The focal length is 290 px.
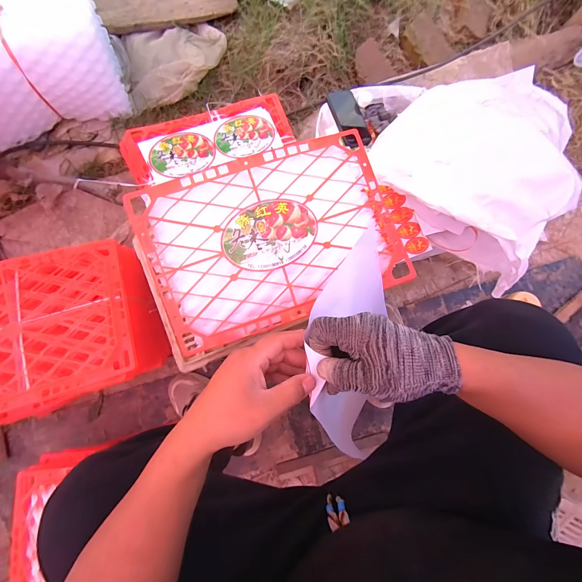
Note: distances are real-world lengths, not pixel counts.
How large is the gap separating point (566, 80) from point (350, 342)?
148.5cm

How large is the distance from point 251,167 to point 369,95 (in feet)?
1.43

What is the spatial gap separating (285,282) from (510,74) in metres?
1.20

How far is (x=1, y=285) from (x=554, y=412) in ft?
2.83

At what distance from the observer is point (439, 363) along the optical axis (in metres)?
0.25

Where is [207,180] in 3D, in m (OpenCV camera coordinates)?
(-0.140, -0.184, 0.481)

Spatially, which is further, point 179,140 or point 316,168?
point 179,140

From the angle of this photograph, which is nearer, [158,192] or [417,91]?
[158,192]

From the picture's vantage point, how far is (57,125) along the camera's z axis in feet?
2.58

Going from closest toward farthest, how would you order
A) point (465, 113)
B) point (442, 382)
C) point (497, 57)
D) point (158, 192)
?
point (442, 382) → point (158, 192) → point (465, 113) → point (497, 57)

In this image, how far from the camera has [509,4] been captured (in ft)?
3.42

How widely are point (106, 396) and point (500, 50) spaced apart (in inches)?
66.53

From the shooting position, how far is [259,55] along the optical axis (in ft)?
2.88

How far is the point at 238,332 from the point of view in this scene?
0.50 meters

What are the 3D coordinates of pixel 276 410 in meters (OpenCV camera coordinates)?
(-0.013, 0.109, 0.263)

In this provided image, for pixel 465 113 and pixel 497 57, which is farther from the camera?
pixel 497 57

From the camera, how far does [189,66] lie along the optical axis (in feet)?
2.71

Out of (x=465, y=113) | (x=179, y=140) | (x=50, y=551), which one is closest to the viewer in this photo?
(x=50, y=551)

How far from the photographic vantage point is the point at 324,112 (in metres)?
0.76

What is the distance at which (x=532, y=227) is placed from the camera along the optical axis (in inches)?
18.87

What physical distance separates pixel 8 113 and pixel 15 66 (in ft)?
0.36

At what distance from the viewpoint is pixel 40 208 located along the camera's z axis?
2.587ft

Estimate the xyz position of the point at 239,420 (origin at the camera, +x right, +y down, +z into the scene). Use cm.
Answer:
(-4.6, 11.6, 25.7)
